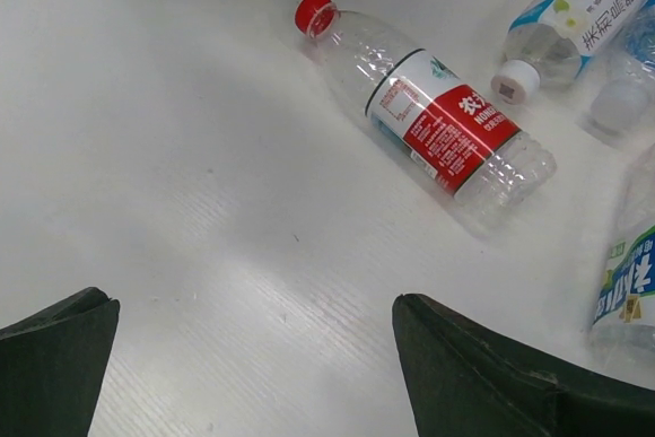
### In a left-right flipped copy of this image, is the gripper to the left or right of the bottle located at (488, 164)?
right

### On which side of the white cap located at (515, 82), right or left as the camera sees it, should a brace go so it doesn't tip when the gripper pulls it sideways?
left

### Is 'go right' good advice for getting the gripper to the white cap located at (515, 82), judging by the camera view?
yes

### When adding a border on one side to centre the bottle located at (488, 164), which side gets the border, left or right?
right

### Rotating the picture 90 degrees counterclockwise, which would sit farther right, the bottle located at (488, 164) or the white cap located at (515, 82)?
the bottle

